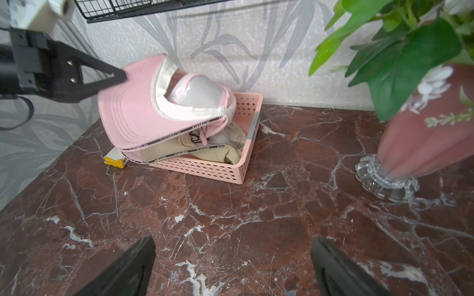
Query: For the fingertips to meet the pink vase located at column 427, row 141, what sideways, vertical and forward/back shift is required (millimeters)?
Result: right by 229 mm, up by 8 mm and forward by 118 mm
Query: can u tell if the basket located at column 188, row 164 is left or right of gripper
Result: left
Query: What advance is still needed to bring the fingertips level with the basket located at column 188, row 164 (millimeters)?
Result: 247 mm
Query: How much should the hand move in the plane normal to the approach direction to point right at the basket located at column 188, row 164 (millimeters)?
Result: left by 97 mm and down by 103 mm
